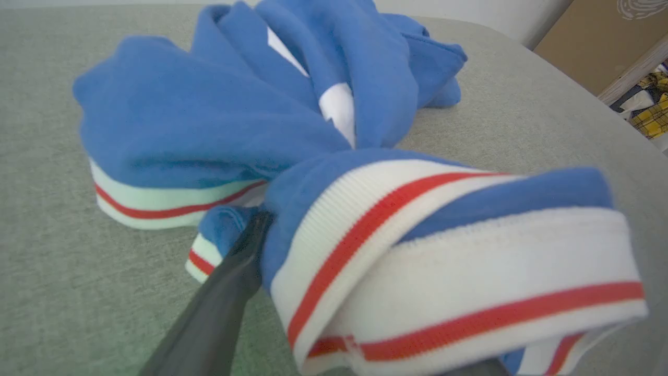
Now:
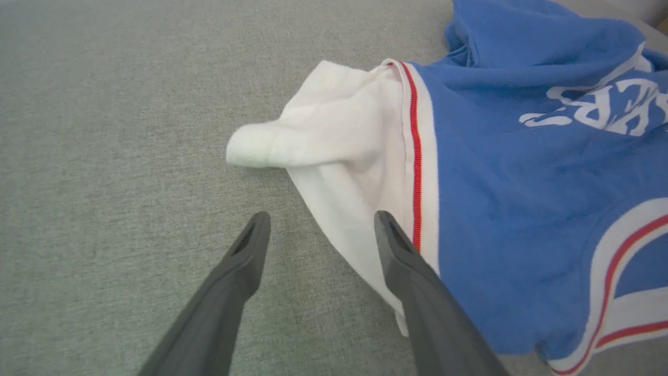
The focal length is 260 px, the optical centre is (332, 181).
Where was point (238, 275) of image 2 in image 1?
on the gripper
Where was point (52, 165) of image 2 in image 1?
out of view
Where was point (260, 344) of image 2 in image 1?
out of view
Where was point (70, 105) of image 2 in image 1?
out of view
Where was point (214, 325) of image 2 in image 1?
on the gripper
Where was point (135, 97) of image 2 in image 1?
out of view
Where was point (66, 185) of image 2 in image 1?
out of view
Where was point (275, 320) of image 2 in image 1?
out of view
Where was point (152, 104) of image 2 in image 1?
out of view
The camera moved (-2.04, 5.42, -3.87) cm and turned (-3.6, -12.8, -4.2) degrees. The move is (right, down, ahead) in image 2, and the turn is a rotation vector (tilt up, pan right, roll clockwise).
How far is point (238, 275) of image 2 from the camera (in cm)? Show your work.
In image 1: it moves with the camera, so can't triangulate
Depth ≈ 7.3 cm
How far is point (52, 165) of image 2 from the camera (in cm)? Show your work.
In image 1: out of view, so can't triangulate
Depth ≈ 13.7 cm
